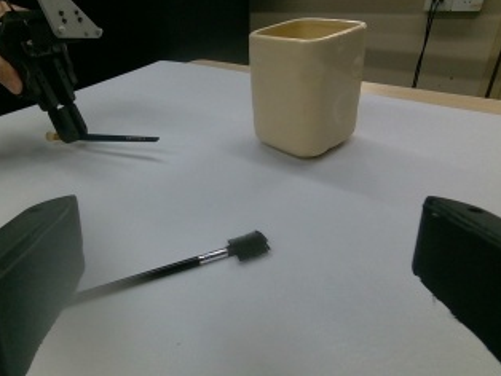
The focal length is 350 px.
From where this photo was taken, how far away is the cup located at (x=307, y=50)? Report lengths in meters.

Roughly 0.27 meters.

How wide should I open the fingers to get around the cup located at (x=307, y=50)? Report lengths in meters.

Roughly 0.10 meters.

